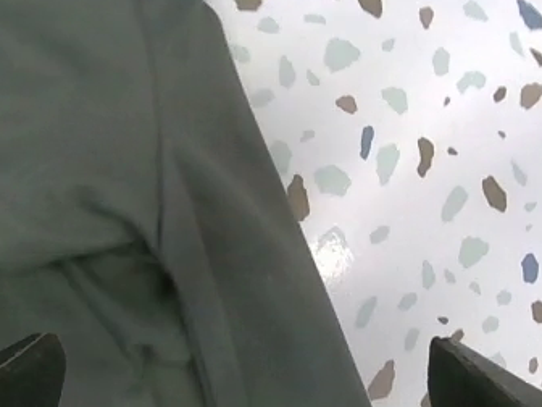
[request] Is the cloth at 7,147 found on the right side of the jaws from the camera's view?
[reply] No.
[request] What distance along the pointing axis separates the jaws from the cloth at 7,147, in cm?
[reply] Roughly 9.9 centimeters.
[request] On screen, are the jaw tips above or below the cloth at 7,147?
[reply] Below.
